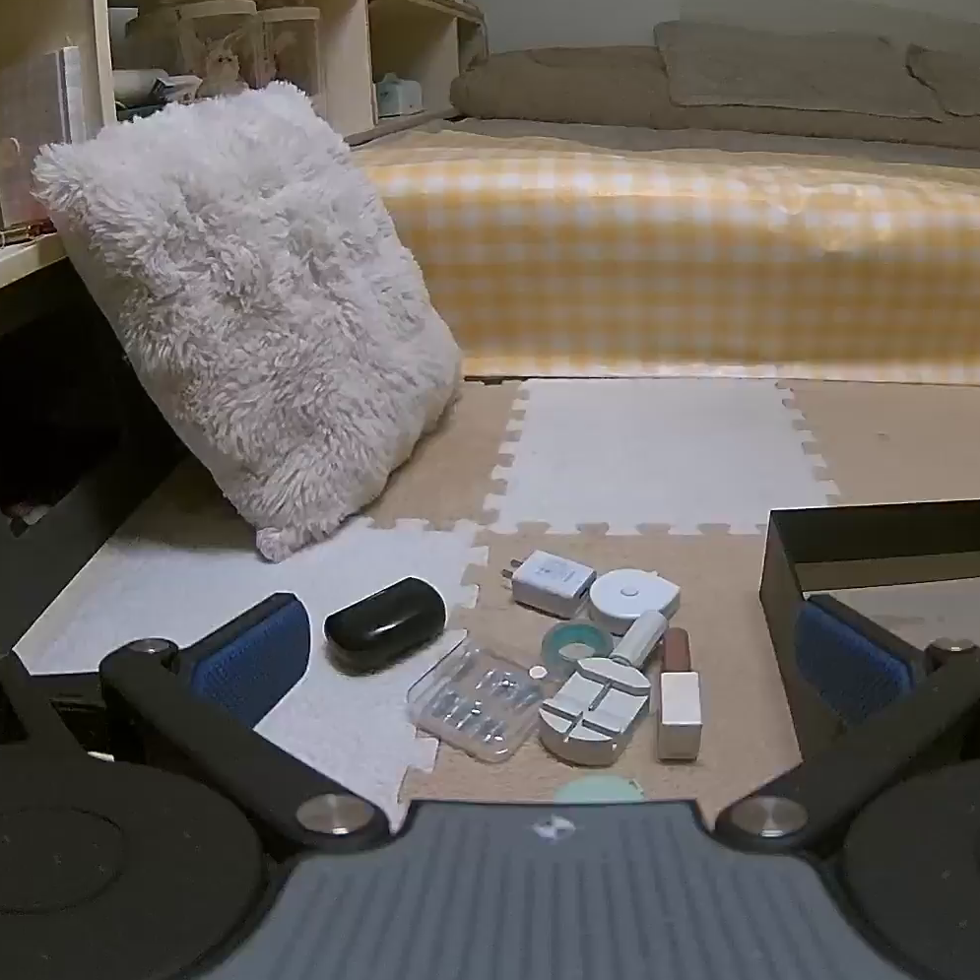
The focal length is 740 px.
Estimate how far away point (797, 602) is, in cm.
38.3
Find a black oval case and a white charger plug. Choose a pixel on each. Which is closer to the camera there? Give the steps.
Black oval case: at (386, 623), depth ≈ 43.4 cm
White charger plug: at (551, 579), depth ≈ 48.1 cm
Depths: 43.4 < 48.1
Answer: black oval case
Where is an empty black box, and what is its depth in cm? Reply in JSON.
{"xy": [938, 602], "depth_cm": 45.3}
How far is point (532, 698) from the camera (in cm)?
41.2
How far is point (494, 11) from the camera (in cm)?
190.9
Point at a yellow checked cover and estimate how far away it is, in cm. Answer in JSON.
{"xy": [751, 263], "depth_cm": 72.7}
